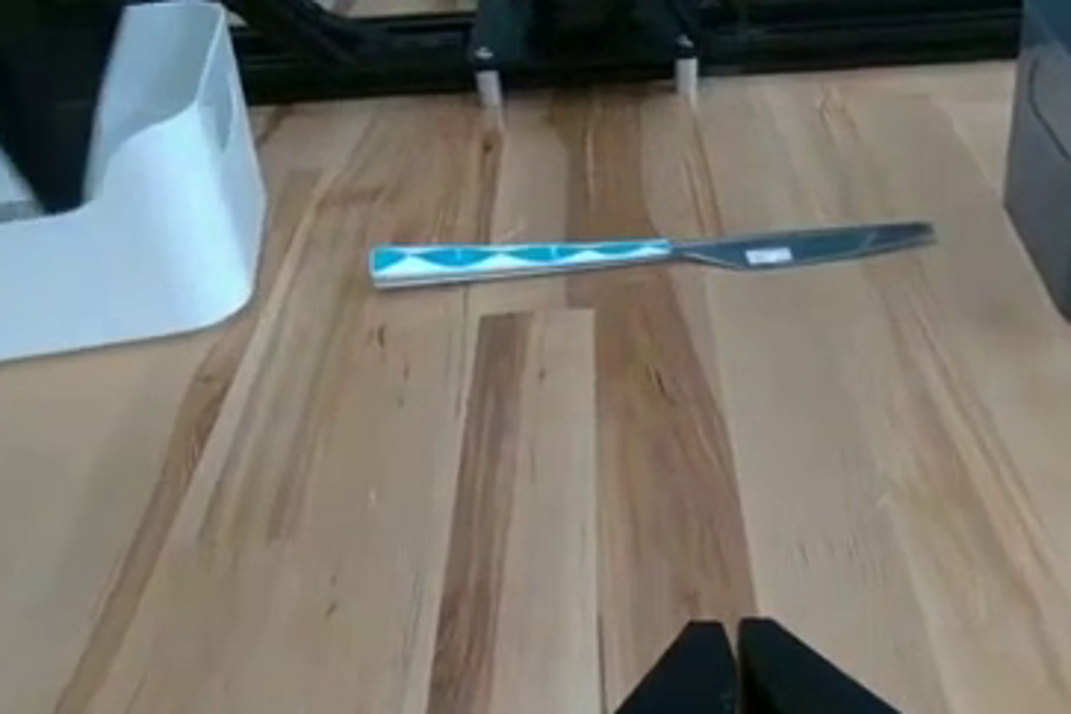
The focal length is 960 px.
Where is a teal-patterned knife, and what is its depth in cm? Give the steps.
Location: (408, 264)
Edge pixels: (370, 267), (927, 242)
Size in the image = sqrt((927 - 370)^2 + (267 - 242)^2) = 558 px
Real size ≈ 22.8 cm
Distance from the camera = focal length * real size / size in the image = 960 * 22.8 / 558 = 39.2 cm
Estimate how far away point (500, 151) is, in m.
0.472
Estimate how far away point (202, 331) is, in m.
0.370
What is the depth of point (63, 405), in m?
0.342
